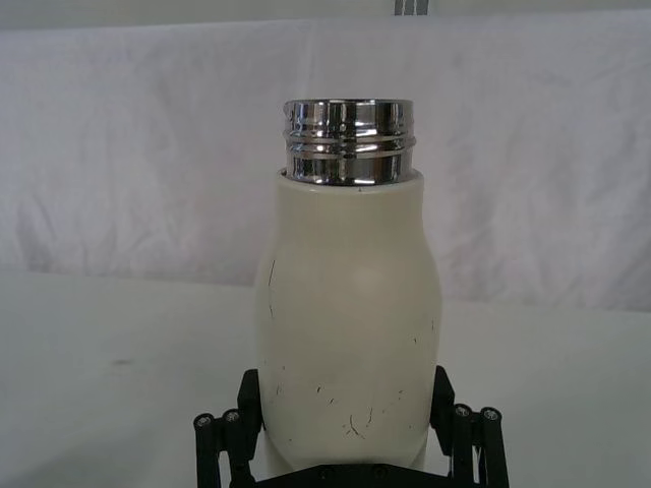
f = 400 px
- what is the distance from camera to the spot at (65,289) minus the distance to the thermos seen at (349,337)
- 37.6 centimeters more distance.
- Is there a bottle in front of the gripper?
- Yes, there is.
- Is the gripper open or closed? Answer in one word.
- Open
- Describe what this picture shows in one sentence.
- A cream-coloured bottle with a shiny metal neck and a few dark scratches stands between black gripper fingers, with a white surface and pale cloth behind it.
